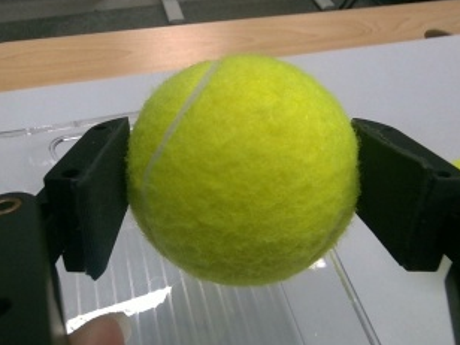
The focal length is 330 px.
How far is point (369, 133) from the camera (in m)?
0.096
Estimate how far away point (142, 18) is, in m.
1.482
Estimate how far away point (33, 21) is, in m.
1.387
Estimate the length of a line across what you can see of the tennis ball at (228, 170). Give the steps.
Actual size ~ 6.7 cm
Edges: (127, 170), (357, 170)
Apparent size = 357 - 127 = 230 px
